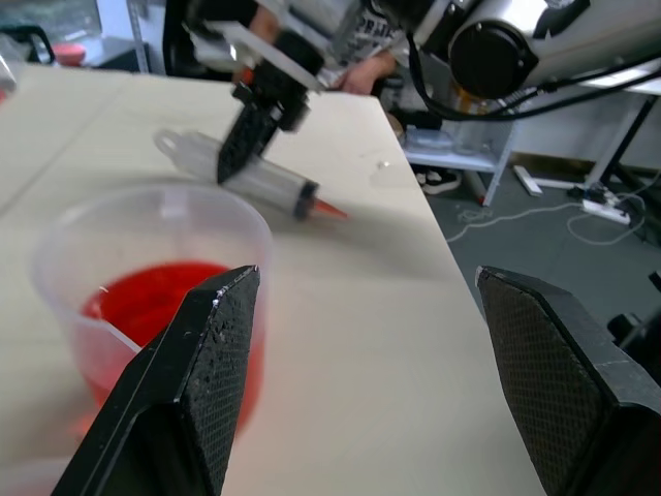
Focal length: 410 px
distance from camera to point [569, 396] in metres? Number only. -> 0.065
I want the depth gap: how far behind point [131, 319] is point [461, 289] in metres? Number only. -> 0.125
Find the distance between point [526, 289] and the camera. [metres] Number only. -> 0.081
dist point [526, 289] to point [525, 420] in metres? Number only. -> 0.025
Let me know the depth of point [140, 279]. [metres] Number only. -> 0.209
Give the depth of point [525, 420] relative to the camera. [metres] Number only. -> 0.077
Guess how far point [634, 63] is from the lens. [metres] Number only. -> 0.269
Could you work out the distance between point [634, 63] and point [131, 319] in metres? Number only. -> 0.348
